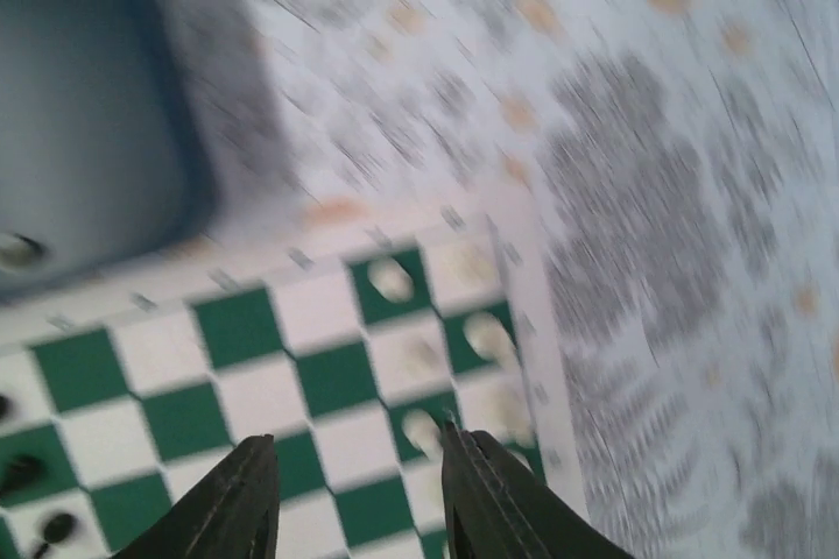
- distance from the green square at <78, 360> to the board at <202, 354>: 2.2 inches
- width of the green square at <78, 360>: 1.3 inches
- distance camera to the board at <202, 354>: 9.2 inches
